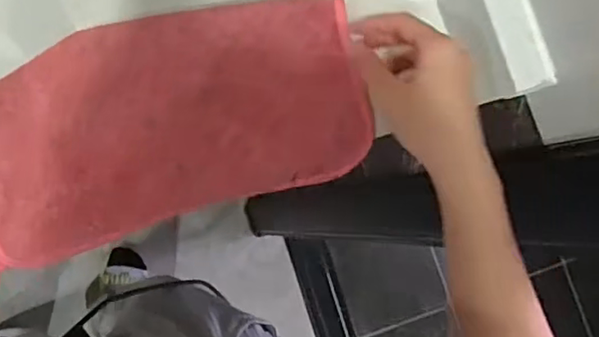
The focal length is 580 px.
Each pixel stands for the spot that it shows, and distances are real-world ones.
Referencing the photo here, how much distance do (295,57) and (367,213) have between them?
872 mm

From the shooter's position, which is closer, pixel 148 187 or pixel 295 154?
pixel 148 187

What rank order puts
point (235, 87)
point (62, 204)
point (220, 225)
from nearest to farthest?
1. point (62, 204)
2. point (235, 87)
3. point (220, 225)

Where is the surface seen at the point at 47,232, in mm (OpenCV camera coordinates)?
(-167, 43, 362)

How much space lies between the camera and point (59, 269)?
1116mm

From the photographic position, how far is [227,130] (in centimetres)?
41.2

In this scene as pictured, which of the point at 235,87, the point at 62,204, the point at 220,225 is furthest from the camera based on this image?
the point at 220,225

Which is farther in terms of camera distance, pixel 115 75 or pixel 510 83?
pixel 510 83

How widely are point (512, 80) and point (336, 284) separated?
3.143 feet

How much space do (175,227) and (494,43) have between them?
35.72 inches

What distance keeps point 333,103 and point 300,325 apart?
3.112ft

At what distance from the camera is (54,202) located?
0.37 m

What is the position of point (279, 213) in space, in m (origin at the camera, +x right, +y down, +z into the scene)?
(-0.050, 0.098, 1.287)

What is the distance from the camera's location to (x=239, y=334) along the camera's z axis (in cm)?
46.8

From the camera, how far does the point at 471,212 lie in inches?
14.74

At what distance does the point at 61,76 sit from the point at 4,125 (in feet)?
0.17

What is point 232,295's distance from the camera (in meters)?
1.27

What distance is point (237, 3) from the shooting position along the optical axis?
16.84 inches

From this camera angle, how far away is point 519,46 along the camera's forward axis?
0.44 m

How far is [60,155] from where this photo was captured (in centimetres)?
37.0

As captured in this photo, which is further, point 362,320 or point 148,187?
point 362,320

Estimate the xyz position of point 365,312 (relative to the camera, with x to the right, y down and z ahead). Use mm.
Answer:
(134, 313, 1332)

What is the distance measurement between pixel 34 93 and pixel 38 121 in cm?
2.2
